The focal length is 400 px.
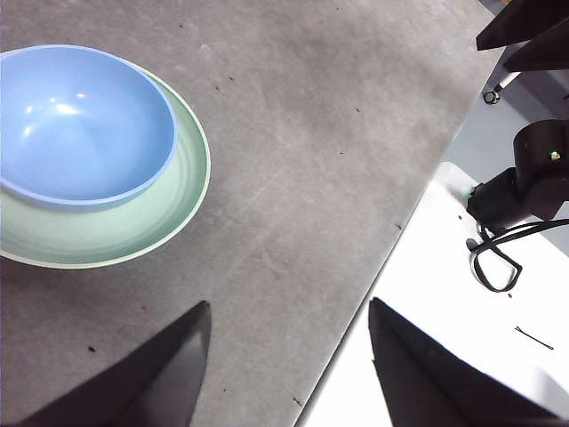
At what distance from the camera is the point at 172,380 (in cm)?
9.2

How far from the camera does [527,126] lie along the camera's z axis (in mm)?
432

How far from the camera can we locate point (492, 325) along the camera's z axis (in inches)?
17.58

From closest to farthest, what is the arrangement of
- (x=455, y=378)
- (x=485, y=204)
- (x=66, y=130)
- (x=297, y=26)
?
(x=455, y=378) < (x=66, y=130) < (x=485, y=204) < (x=297, y=26)

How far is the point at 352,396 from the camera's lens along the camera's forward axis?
345 mm

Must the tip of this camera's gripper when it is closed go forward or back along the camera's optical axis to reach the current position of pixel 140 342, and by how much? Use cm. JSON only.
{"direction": "forward", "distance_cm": 17.2}

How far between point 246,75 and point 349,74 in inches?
6.12

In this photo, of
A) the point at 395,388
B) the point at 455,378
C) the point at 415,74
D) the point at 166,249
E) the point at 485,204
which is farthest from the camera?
the point at 415,74

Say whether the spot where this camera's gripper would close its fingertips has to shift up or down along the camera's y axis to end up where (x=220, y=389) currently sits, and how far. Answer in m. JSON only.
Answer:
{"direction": "down", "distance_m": 0.102}

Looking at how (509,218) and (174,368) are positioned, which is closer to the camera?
(174,368)

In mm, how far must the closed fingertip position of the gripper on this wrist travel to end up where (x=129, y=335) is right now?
216

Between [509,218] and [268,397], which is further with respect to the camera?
[509,218]

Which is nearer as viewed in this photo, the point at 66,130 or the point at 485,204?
the point at 66,130

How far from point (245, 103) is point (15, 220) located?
25.2 cm

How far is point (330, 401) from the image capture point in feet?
1.099

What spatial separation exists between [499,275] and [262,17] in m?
0.430

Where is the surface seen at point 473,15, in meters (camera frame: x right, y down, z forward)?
(0.350, -0.381, 0.779)

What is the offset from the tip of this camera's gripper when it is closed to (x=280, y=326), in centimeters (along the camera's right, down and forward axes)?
(-1.0, 6.6, 22.2)

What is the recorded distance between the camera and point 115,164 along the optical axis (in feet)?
1.004

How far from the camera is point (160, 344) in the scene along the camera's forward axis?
0.093 meters

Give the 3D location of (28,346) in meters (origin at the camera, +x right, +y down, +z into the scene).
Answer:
(-0.173, 0.087, 0.266)

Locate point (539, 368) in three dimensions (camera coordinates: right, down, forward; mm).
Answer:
(274, 171, 448)

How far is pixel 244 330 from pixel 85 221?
0.479ft

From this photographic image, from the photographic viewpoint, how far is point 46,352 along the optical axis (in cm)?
26.9

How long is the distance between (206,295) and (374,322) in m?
0.241

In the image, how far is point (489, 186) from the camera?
493 millimetres

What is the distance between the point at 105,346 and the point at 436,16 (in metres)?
0.725
